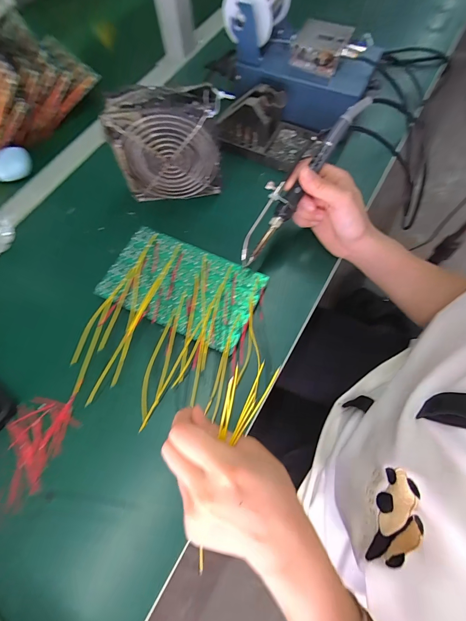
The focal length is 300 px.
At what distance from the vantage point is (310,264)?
1.266 feet

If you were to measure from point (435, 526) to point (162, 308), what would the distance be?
0.29 meters

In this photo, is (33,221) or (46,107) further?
(46,107)

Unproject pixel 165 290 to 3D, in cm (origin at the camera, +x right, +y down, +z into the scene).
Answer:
(-7.8, -2.3, 34.8)

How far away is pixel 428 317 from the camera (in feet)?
1.29

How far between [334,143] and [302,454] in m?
0.39

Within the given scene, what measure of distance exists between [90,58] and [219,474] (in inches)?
42.88

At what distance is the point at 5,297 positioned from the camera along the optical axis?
40.3 cm

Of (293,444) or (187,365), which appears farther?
(293,444)

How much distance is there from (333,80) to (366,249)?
241 mm

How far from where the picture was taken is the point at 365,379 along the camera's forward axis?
423mm

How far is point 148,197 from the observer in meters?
0.41

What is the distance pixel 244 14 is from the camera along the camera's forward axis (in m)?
0.37

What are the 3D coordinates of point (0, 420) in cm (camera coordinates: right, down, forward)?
(-23.5, 11.2, 30.5)

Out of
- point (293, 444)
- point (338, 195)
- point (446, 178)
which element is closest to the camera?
point (338, 195)

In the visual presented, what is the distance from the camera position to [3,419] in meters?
0.31

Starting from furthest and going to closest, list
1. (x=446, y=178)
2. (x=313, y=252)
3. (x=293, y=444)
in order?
(x=446, y=178), (x=293, y=444), (x=313, y=252)

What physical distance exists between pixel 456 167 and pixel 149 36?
1.46 metres

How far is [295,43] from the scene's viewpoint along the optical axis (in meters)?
0.41

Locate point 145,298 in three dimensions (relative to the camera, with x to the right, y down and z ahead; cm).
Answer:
(-10.0, -1.3, 34.3)

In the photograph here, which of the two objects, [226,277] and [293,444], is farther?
[293,444]

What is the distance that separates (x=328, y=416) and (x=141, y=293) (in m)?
0.31

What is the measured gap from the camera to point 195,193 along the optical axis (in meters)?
0.41
